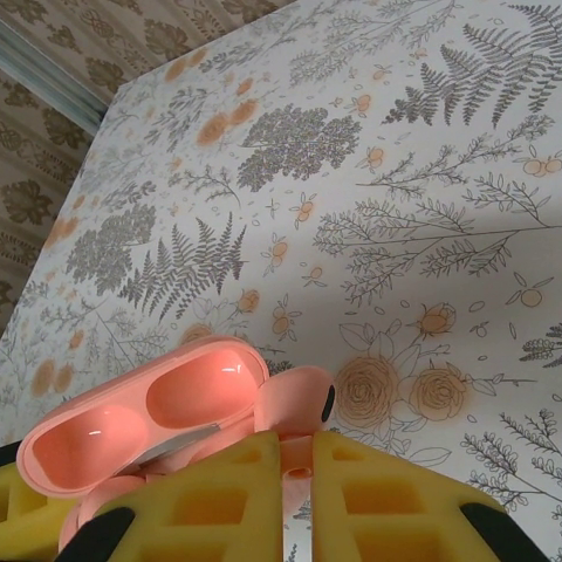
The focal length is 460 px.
width (the open lid at x=146, y=416) (centimetres):
2.1
length estimate for the open lid at x=146, y=416 (centimetres):
6.0
